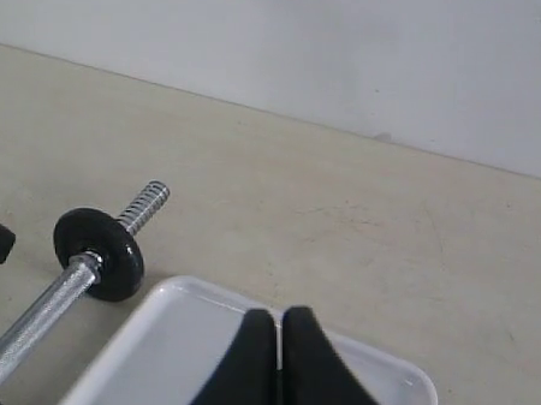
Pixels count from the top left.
Compute the lateral displacement of the tray at (138, 382) from the center of the fingertips. A rough figure will do.
0.11 m to the left.
find the forward offset of the tray at (138, 382) from the fingertips along the tool axis
A rough figure will do.
0.30 m.
State the up/down offset of the tray at (138, 382) from the gripper's pointing line in the gripper's own frame. A rough figure will do.
0.24 m down.
